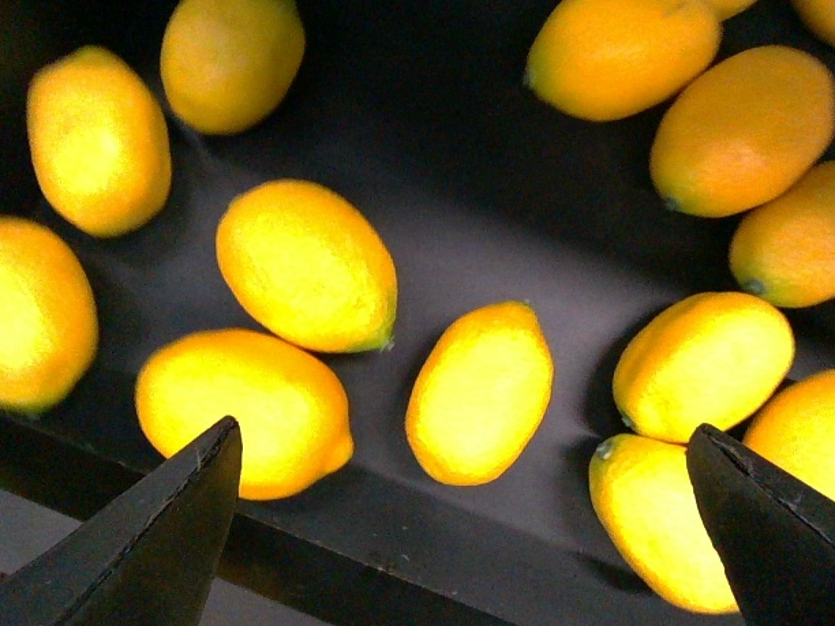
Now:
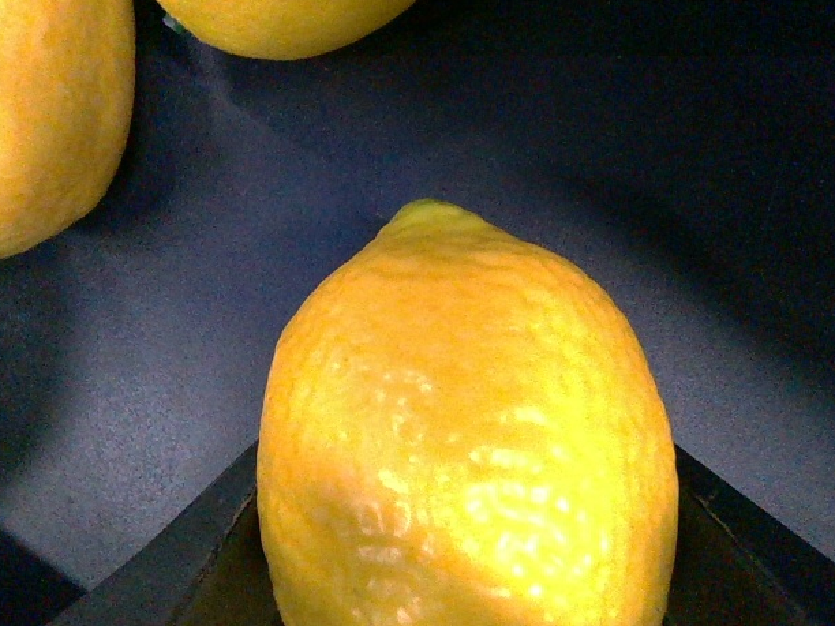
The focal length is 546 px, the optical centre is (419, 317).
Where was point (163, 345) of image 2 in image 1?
[195, 264]
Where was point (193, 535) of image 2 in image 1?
on the gripper
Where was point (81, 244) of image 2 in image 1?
[149, 228]
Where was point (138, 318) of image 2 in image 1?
[181, 255]
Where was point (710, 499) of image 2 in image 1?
on the gripper
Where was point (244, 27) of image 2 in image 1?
[218, 119]
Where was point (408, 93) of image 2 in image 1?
[285, 139]
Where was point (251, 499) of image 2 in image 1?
on the gripper
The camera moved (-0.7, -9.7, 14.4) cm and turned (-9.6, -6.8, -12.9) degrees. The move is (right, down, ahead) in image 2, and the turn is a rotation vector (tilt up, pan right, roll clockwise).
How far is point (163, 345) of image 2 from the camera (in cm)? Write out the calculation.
Match in image 1: (195, 264)
Lens distortion: small
Corrected for the turn = (195, 264) rotated by (9.6, 6.8, 12.9) degrees = (288, 132)
Shift in y = 132 - 345 = -213 px
Pixels from centre = 132 - 317 = -185 px
Depth = (focal length * move down - pixels from centre * move ahead) / shift = (546 * (-9.7) - (-185) * 14.4) / (-213) = (-5296.2 - (-2664)) / (-213) = -2632.2 / (-213) = 12.4 cm
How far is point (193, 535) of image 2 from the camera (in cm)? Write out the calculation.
Match in image 1: it moves with the camera, so can't triangulate
Depth: about 6.8 cm
